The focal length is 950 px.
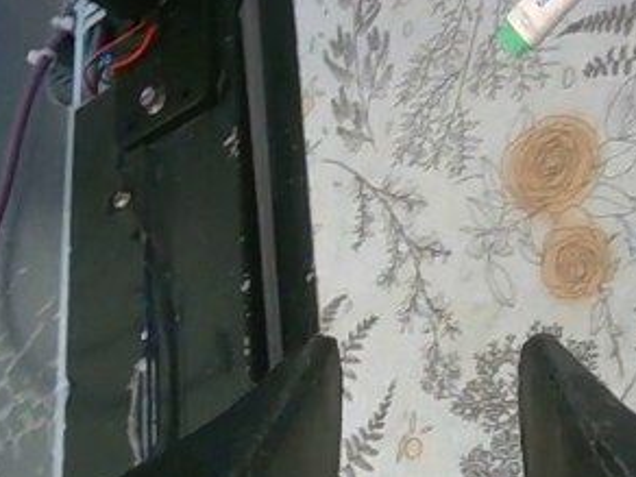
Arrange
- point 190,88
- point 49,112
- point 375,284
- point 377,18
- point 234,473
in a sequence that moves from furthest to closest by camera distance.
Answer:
1. point 49,112
2. point 190,88
3. point 377,18
4. point 375,284
5. point 234,473

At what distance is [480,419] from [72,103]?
0.343m

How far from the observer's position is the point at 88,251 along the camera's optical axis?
0.508 metres

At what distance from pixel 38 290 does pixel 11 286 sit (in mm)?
25

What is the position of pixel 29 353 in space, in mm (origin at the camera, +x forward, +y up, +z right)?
(514, -60, -149)

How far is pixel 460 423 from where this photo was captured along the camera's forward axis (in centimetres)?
33.5

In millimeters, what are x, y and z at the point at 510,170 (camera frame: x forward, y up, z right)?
(356, 26, 74)

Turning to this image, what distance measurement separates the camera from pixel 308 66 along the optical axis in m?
0.451

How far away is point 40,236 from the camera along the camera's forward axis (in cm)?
54.6

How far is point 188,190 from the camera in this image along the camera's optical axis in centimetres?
47.4

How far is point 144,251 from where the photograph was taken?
47.7 cm

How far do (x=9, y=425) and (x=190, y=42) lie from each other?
21.8 centimetres

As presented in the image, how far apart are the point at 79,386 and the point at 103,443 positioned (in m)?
0.038

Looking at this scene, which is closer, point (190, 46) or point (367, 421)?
point (367, 421)

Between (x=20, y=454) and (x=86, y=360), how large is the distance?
0.060 m

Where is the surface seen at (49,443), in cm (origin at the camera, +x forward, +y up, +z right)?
(47.8, -10.0, -12.9)

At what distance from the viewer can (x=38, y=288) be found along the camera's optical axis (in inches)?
20.87

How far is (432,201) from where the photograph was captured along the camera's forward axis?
376mm

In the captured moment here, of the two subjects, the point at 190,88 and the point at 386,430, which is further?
the point at 190,88

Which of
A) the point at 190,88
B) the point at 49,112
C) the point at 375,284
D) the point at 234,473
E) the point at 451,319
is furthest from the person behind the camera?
the point at 49,112

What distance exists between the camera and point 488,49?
38.2 centimetres

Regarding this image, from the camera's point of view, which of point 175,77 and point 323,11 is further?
point 175,77

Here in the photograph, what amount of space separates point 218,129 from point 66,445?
0.554 ft
